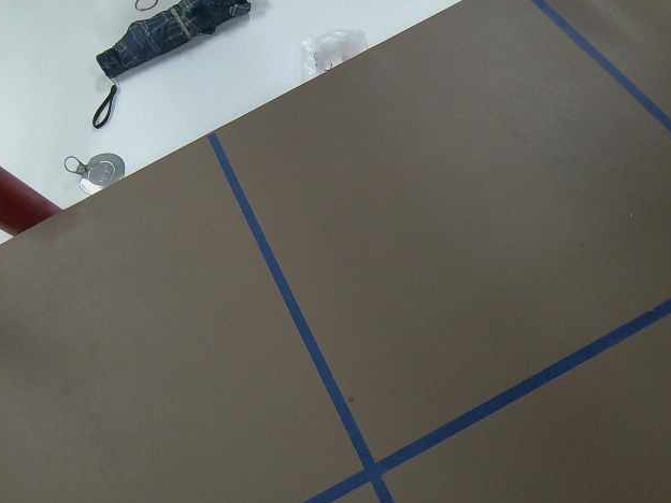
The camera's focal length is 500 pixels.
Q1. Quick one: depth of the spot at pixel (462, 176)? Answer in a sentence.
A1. I'd estimate 50.1 cm.

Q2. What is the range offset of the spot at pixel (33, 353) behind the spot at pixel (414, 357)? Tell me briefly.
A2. 7.0 cm.

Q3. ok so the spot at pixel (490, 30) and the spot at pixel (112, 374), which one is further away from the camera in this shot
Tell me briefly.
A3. The spot at pixel (490, 30), I'd say.

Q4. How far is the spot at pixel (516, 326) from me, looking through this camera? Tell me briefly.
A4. Close to 43.7 cm.

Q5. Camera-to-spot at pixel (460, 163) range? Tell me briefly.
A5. 50.7 cm or so.

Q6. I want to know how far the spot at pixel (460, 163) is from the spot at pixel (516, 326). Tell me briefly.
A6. 17.2 cm

